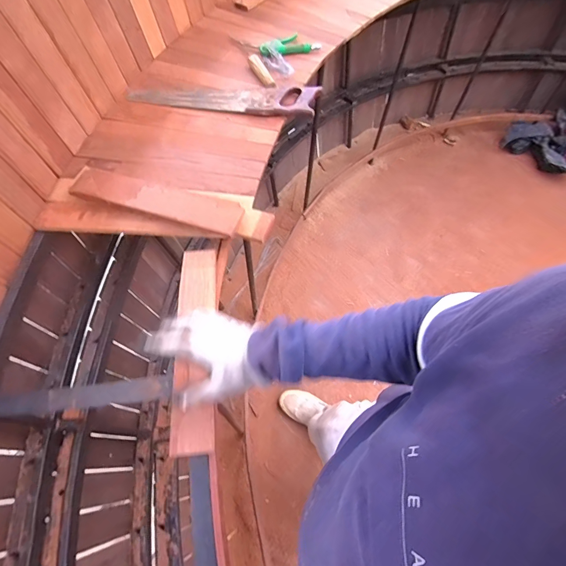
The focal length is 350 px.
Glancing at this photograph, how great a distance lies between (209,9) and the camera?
1.057m

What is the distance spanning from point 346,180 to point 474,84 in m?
0.856

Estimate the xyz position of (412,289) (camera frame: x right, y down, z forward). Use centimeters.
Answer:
(57.1, 2.8, 154.1)

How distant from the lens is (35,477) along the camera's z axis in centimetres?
67.0

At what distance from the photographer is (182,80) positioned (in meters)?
0.898

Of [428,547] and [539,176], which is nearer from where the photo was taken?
[428,547]

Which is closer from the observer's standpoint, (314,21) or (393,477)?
(393,477)

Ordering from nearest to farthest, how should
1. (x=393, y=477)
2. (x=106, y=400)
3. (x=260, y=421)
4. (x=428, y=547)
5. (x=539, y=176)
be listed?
(x=428, y=547), (x=393, y=477), (x=106, y=400), (x=260, y=421), (x=539, y=176)

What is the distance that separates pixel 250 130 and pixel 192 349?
0.576m

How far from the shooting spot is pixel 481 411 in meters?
0.205

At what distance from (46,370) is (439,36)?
7.368 ft

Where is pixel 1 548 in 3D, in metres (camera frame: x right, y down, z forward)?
(-0.481, 0.455, 0.596)

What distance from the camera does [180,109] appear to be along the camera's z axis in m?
0.840

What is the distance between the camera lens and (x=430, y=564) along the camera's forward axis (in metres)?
0.198

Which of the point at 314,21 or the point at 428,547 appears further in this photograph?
the point at 314,21

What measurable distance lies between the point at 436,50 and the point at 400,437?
7.414ft

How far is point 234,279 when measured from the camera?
1.534 m

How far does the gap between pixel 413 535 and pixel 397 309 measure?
0.257 metres

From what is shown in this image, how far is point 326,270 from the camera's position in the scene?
1586 millimetres

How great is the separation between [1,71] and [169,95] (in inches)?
13.60

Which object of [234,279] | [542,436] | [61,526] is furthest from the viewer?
[234,279]

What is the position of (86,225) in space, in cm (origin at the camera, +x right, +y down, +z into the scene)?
(-38.0, -11.1, 67.5)

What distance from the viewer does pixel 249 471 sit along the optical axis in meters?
1.188
